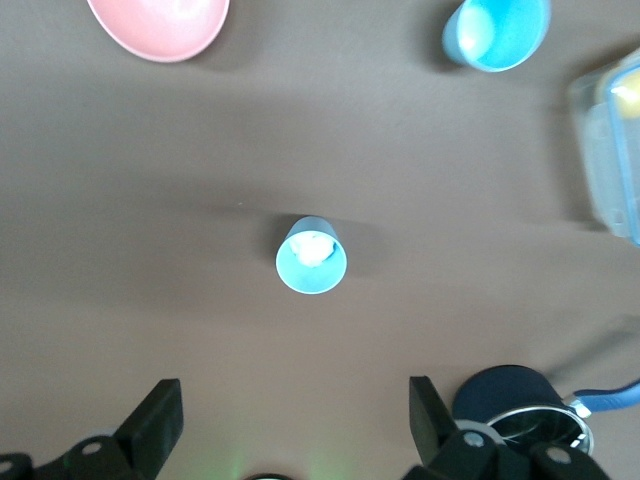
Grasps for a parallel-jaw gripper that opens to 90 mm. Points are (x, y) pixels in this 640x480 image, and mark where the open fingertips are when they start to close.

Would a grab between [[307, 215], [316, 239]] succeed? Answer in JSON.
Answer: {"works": true}

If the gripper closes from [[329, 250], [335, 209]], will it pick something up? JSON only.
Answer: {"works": true}

